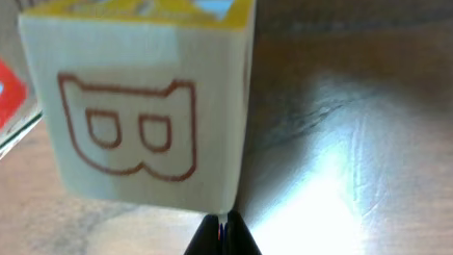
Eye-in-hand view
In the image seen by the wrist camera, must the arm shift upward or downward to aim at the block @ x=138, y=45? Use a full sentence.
To be aimed dead at the block @ x=138, y=45, I should move in my camera view up.
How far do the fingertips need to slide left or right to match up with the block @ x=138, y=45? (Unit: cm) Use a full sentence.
The left/right displacement of the block @ x=138, y=45 relative to the tool tip is 0.9 centimetres to the left.
